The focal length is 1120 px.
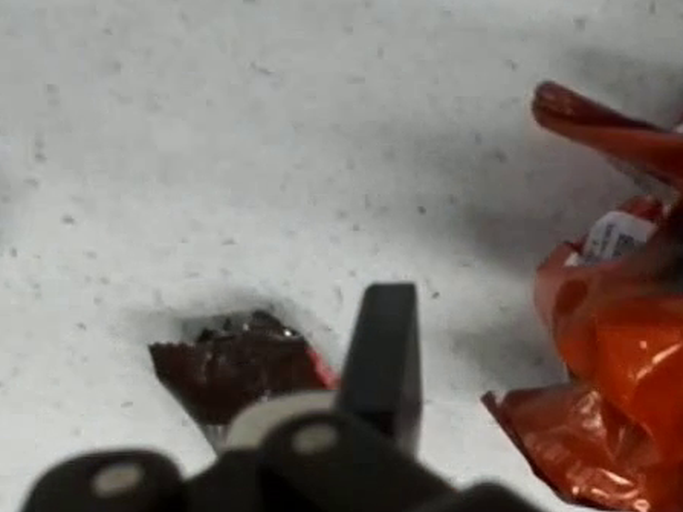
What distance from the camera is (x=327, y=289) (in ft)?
0.905

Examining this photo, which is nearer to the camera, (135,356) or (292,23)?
(292,23)

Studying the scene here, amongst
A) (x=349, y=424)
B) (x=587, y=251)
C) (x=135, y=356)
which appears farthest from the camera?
(x=135, y=356)

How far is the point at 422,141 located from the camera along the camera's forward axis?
0.821 ft

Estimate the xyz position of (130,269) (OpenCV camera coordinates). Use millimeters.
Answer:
(-49, 3, 280)

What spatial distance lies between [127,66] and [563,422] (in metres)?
0.121

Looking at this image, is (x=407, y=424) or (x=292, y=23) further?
(x=292, y=23)

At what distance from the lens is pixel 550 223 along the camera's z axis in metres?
0.258

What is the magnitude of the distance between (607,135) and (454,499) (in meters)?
0.129

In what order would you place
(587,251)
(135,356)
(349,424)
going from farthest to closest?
(135,356)
(587,251)
(349,424)

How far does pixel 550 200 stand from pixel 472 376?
0.056 m

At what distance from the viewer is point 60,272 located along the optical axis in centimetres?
28.3

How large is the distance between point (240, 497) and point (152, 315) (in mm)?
173

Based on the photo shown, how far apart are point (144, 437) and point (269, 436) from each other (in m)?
0.198

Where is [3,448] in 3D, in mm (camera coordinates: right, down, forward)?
(-88, 51, 318)

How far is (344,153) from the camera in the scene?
0.834ft

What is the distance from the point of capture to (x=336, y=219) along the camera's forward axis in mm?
264

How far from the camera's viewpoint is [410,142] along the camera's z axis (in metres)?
0.251

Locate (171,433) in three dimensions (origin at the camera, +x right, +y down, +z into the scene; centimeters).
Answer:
(-4.4, 4.7, 30.9)

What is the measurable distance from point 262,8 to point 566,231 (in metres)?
0.086

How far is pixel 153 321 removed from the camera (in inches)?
11.35

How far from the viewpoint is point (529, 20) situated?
230 millimetres
